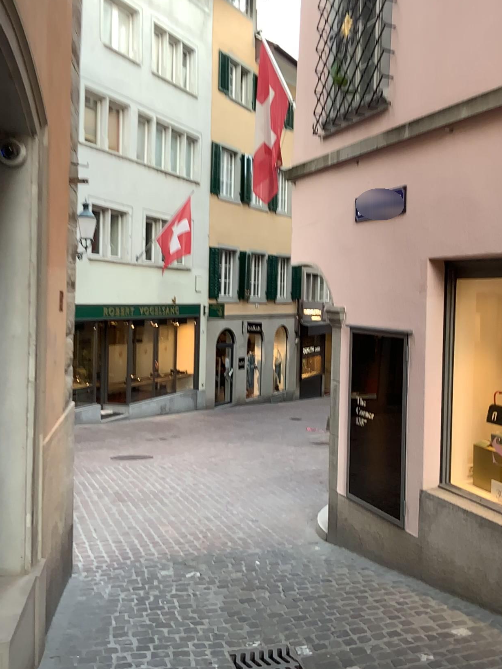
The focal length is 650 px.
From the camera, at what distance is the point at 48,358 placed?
144 inches

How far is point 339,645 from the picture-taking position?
3.90 meters

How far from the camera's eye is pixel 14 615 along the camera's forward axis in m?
3.07

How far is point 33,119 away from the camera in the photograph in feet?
10.8

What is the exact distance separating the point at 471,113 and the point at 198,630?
3784mm

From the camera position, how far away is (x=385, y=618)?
422 cm

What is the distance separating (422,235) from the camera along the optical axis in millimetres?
4956

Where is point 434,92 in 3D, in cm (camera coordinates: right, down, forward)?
(135, -178, 475)

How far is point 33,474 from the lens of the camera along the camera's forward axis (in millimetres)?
3555

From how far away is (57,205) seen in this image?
3616mm

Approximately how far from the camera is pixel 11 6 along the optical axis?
2714mm

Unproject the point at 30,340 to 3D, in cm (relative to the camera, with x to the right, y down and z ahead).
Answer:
(-118, 3, 353)

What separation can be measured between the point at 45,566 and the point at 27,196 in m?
2.03

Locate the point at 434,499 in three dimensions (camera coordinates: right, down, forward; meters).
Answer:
(1.34, 1.20, 4.80)

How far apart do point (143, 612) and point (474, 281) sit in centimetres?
319
